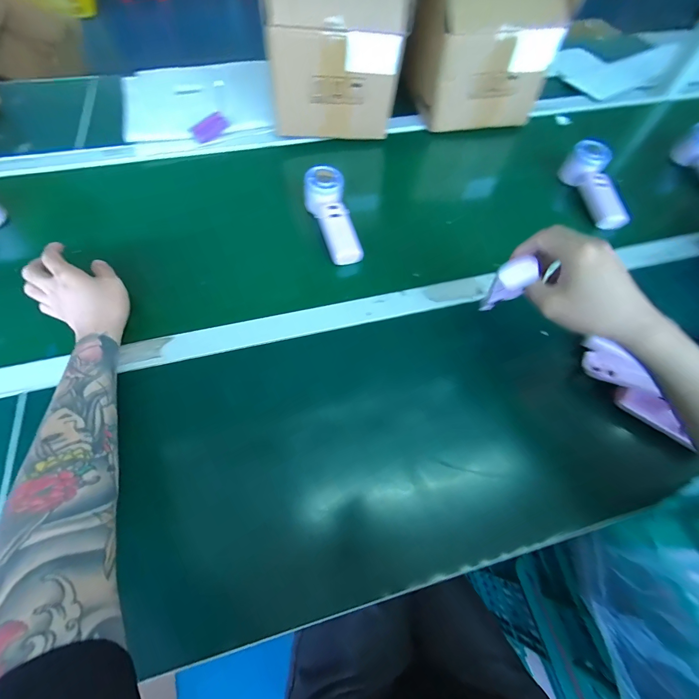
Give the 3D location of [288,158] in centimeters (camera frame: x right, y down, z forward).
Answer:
(-12.7, -39.7, 68.2)

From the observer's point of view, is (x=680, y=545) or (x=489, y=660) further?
(x=489, y=660)

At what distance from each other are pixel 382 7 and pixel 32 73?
3.244 feet

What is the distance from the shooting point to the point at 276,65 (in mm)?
533

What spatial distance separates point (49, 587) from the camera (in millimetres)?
210

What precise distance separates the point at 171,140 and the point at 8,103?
0.394 meters

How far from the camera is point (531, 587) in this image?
1.963ft

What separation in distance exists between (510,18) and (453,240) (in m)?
0.442

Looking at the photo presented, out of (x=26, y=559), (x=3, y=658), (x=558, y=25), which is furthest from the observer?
(x=558, y=25)

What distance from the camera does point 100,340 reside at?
358 mm

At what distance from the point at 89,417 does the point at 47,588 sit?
5.52 inches

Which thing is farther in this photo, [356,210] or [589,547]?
[356,210]

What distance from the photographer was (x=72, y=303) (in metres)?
0.382

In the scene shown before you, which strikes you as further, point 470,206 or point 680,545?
point 470,206

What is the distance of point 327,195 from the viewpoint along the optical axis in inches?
20.52

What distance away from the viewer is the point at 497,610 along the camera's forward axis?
0.750 metres

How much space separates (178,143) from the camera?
0.609 m

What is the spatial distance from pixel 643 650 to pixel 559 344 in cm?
36.8

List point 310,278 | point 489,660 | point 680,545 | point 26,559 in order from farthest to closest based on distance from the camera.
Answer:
point 310,278
point 489,660
point 680,545
point 26,559

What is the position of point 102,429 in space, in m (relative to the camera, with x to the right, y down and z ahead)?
(-0.233, 0.076, 0.310)

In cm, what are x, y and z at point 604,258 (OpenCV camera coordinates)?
(22.8, -8.1, 29.3)

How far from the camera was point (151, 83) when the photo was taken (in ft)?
2.299

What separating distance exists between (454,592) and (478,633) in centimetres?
4.9
